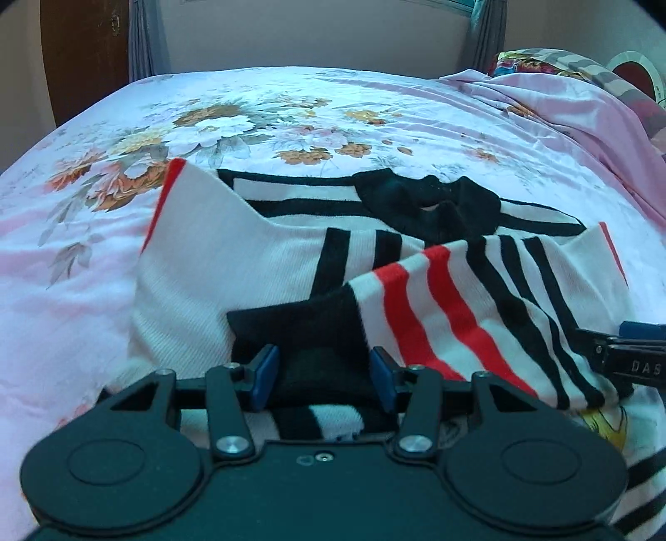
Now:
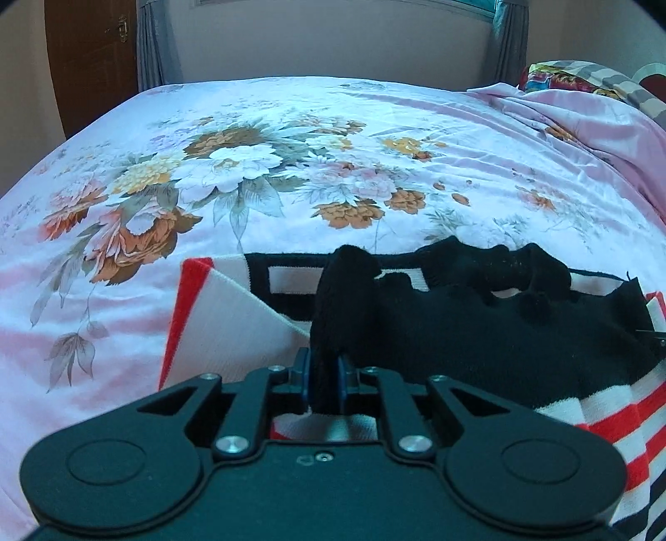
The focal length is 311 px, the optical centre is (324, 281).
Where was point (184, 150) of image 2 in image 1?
[173, 122]
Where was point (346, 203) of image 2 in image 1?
[302, 150]
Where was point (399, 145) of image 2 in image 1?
[357, 115]
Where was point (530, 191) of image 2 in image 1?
[475, 148]
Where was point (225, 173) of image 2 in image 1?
[207, 135]
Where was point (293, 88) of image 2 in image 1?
[273, 75]
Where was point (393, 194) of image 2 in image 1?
[344, 146]
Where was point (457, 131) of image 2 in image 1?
[416, 106]
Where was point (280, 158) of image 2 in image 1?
[253, 124]
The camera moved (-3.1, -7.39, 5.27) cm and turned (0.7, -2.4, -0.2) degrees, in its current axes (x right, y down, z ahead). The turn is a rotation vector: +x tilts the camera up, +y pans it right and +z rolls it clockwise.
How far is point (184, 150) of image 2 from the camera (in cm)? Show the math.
In image 1: (173, 122)
Lens distortion: too large to triangulate
Estimated depth: about 39.3 cm
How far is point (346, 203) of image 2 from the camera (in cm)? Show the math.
In image 1: (302, 150)
Lens distortion: too large to triangulate
Estimated depth: about 28.7 cm
